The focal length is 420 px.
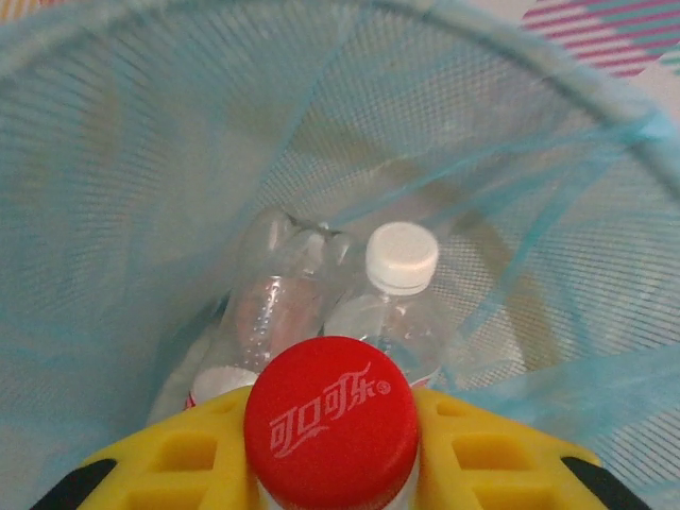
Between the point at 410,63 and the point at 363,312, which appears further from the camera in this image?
the point at 363,312

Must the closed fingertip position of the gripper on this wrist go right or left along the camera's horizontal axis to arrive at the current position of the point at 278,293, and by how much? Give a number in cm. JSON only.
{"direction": "left", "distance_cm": 2.6}

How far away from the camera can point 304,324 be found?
198mm

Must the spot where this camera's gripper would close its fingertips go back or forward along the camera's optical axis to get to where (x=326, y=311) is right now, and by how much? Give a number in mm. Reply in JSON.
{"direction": "forward", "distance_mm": 114}

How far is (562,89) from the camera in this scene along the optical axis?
0.546ft

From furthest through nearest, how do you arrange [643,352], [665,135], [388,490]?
[643,352], [665,135], [388,490]

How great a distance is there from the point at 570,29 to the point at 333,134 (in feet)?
0.66

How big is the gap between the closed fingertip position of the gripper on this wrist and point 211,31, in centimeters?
11.8

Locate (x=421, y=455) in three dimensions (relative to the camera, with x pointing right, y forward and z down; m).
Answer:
(0.015, 0.072, 0.034)

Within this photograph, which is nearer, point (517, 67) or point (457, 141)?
point (517, 67)

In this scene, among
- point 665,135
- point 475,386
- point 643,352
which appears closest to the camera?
point 665,135

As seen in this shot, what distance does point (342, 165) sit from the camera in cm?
20.5

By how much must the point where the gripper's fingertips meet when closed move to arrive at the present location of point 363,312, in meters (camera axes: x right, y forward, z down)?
(0.014, 0.117, -0.007)

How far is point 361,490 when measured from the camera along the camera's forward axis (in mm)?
62

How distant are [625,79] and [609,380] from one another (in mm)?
218

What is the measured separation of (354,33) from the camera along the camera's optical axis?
6.09 inches

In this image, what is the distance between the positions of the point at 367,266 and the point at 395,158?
5.5 centimetres

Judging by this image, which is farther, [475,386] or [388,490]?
[475,386]

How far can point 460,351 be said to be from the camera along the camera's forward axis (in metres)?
0.26

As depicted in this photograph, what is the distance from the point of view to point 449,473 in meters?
0.06

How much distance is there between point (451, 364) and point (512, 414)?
1.72 inches

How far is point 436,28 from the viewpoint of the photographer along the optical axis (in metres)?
0.16

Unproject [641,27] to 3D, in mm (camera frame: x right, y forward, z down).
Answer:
(193, 260, -144)

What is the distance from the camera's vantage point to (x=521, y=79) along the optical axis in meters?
0.17

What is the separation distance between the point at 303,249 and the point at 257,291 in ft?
0.10

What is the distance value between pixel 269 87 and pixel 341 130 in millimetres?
44

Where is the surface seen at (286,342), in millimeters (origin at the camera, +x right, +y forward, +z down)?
(-22, 190, 39)
